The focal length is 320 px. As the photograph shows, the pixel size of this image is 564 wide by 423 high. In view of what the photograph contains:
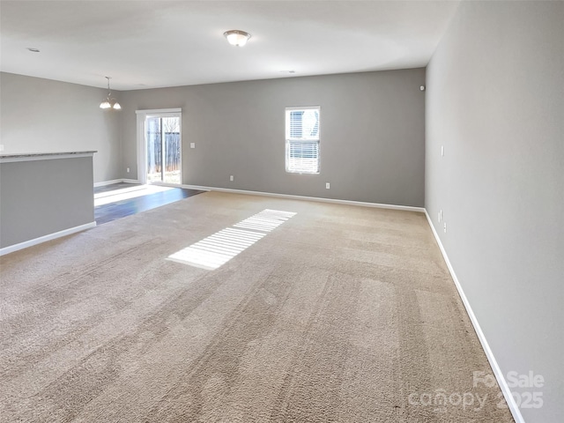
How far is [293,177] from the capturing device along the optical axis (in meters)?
7.11

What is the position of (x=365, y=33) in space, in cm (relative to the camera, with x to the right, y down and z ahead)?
(102, -217, 396)

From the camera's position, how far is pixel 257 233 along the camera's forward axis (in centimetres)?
444

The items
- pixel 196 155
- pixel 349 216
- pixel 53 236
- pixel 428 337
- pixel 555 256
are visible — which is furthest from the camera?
pixel 196 155

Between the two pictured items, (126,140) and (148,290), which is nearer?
(148,290)

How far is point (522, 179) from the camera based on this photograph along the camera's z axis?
59.2 inches

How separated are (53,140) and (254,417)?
807 cm

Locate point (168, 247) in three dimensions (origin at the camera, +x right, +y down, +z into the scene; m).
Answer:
(-1.34, 0.42, 3.84)

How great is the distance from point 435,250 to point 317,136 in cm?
373

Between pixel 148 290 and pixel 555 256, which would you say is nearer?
pixel 555 256

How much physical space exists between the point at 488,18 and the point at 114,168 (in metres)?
9.06

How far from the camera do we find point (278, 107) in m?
7.00

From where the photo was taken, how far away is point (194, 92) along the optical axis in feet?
25.7

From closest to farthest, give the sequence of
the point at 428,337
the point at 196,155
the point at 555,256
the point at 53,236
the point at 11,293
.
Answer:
1. the point at 555,256
2. the point at 428,337
3. the point at 11,293
4. the point at 53,236
5. the point at 196,155

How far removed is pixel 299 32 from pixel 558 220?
360cm

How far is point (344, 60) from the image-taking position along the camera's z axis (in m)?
5.27

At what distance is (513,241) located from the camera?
62.7 inches

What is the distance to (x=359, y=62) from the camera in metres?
5.38

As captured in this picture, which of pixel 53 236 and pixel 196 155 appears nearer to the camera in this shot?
pixel 53 236

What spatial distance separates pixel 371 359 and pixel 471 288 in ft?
3.35

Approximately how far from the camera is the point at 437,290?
2.79 metres

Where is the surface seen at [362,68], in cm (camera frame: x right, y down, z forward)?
(145, -258, 584)

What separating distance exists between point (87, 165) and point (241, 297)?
328 centimetres
